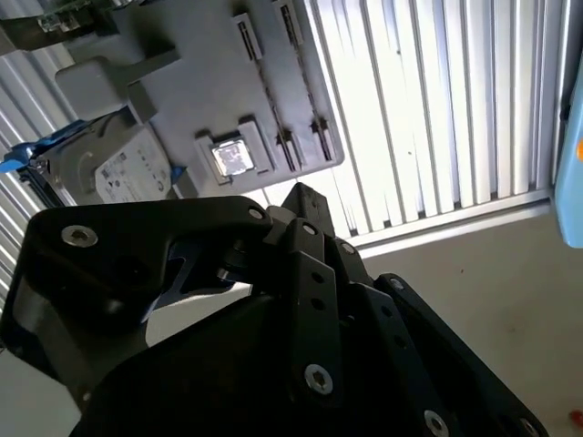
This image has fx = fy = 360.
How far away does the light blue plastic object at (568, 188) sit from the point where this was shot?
The camera is 34.6 cm from the light blue plastic object at (568, 188).
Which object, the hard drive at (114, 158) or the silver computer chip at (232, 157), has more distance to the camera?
The silver computer chip.
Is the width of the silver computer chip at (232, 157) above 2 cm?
Yes.
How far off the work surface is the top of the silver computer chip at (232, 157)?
It reaches 2.0 cm.
